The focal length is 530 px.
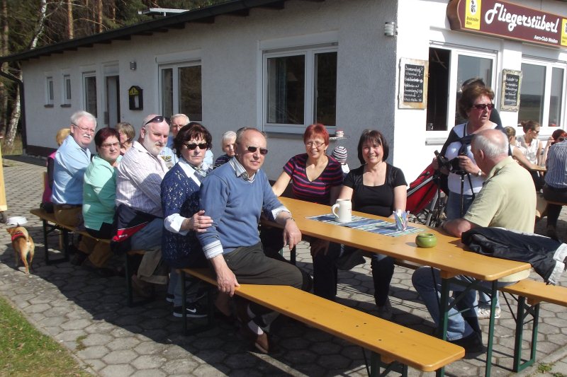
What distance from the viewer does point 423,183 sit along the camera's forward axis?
220 inches

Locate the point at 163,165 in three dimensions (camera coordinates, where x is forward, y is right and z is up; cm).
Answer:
(442, -100, 19)

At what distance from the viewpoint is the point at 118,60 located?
41.7ft

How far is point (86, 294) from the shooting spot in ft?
15.2

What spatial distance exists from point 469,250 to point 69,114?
47.5 feet

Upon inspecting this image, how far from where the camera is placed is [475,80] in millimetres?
4402

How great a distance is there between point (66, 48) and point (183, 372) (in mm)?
12992

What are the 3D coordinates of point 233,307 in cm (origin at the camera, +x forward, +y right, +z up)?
(391, -37, -88)

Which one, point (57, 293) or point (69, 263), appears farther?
point (69, 263)

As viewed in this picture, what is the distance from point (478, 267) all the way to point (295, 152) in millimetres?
5868

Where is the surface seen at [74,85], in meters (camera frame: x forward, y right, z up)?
(14.88, -5.86, 2.91)

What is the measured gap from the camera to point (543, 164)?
9.36 meters

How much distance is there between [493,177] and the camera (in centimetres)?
306

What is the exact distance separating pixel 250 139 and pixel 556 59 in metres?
8.93

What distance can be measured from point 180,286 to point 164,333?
15.2 inches

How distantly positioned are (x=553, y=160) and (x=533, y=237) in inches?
149

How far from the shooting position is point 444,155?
4.39 meters

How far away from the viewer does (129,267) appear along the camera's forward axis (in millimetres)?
4375

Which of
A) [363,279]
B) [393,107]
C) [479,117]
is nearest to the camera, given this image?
[479,117]

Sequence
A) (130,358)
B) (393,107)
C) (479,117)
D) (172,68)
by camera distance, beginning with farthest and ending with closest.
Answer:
(172,68), (393,107), (479,117), (130,358)

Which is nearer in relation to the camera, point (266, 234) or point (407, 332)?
point (407, 332)

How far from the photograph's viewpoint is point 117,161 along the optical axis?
5418 millimetres
